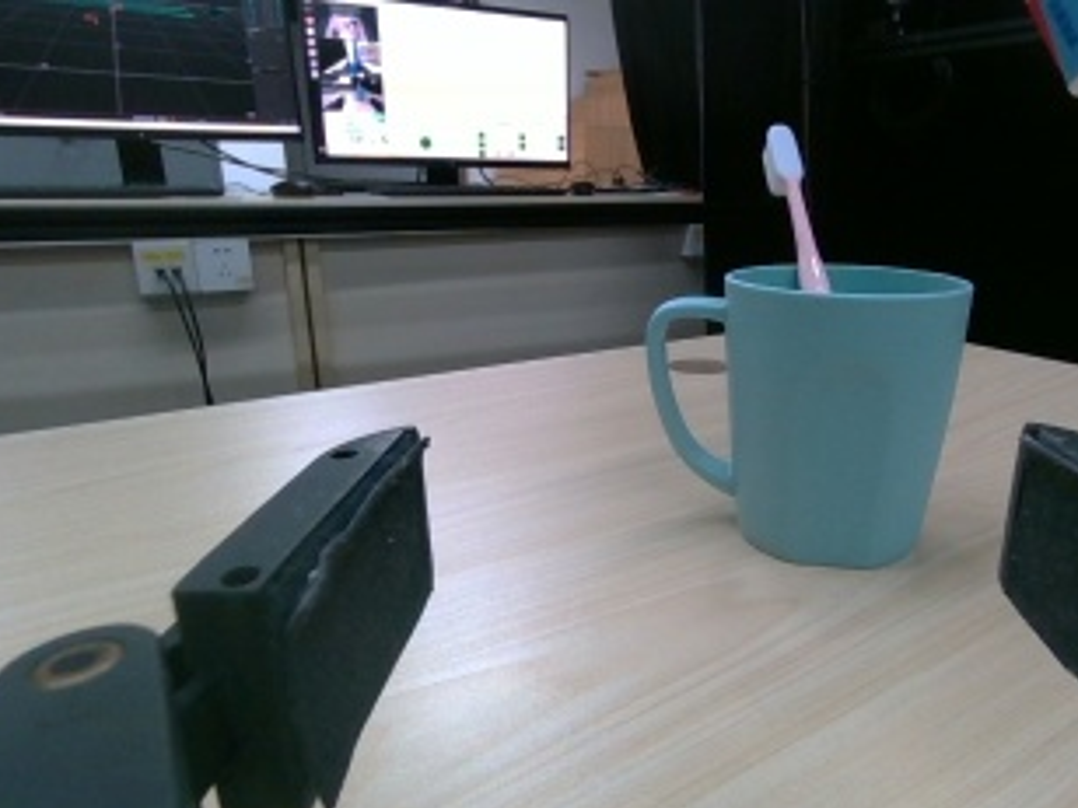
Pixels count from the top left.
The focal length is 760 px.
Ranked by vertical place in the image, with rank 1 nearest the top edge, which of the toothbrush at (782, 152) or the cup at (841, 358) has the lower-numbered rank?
the toothbrush

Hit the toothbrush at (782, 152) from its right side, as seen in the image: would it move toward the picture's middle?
yes

